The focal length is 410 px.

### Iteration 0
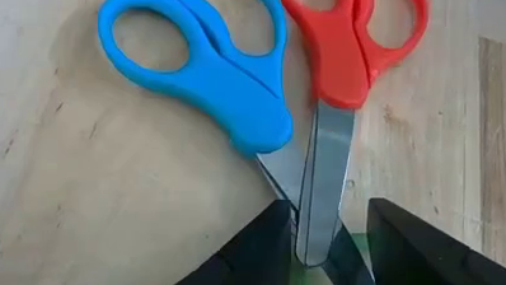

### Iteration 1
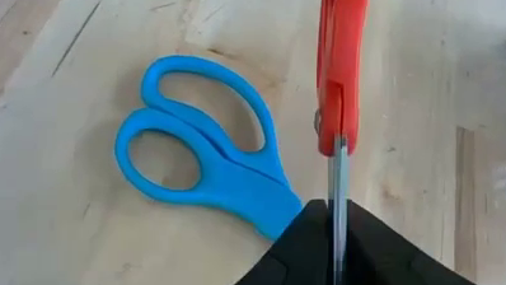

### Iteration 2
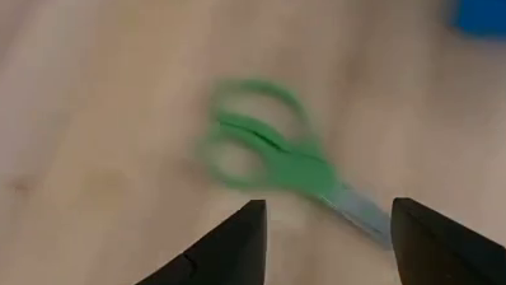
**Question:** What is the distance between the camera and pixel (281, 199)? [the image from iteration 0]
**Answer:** Pixel (281, 199) sits about 107 mm away.

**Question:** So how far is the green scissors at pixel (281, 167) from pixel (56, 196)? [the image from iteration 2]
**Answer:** Close to 110 mm.

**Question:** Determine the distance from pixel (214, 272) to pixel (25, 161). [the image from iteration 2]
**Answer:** It's about 186 mm.

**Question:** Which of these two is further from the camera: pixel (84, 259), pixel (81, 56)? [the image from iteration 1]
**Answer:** Pixel (81, 56) is more distant.

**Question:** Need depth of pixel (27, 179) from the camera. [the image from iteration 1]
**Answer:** Roughly 136 mm from the viewpoint.

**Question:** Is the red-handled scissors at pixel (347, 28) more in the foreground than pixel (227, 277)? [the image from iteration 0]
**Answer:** No

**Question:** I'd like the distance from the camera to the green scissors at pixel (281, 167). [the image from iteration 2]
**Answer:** 195 mm, roughly.

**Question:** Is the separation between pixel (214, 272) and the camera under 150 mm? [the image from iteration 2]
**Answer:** Yes

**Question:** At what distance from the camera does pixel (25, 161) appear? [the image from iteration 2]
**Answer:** 221 mm, roughly.

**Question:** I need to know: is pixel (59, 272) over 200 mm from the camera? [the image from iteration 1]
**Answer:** No

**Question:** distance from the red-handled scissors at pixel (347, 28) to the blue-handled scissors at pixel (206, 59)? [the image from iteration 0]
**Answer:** That's roughly 48 mm.

